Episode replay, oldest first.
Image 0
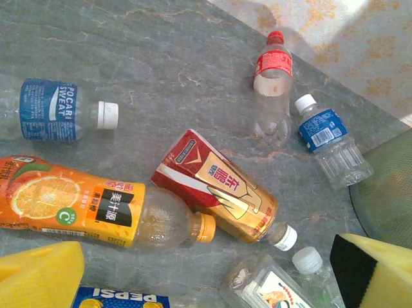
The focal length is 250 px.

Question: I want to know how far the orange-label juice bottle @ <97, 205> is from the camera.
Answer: About 21.9 centimeters.

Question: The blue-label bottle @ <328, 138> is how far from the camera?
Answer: 38.4 centimeters from the camera.

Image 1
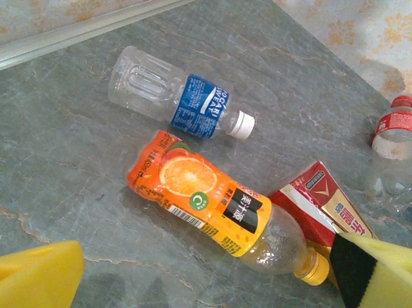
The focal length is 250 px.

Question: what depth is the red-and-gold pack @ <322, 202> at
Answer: Roughly 24.4 centimeters.

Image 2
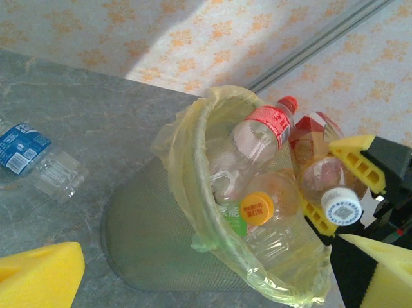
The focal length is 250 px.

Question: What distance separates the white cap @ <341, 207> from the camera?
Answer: Looks like 21.6 centimeters.

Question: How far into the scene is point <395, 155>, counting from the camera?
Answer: Maybe 22.0 centimeters.

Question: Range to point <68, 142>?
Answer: Around 44.7 centimeters.

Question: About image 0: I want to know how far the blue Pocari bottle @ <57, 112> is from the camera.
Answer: Roughly 24.5 centimeters.

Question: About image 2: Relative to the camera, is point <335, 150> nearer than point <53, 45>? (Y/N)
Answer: Y

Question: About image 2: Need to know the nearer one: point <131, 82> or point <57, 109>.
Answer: Going with point <57, 109>.

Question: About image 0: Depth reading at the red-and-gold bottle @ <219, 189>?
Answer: Somewhere near 26.5 centimeters.

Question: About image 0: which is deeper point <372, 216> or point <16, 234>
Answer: Point <372, 216>.

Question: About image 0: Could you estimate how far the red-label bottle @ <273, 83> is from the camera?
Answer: That's 41.0 centimeters.

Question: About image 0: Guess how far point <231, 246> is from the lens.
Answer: Point <231, 246> sits about 31.1 centimeters away.

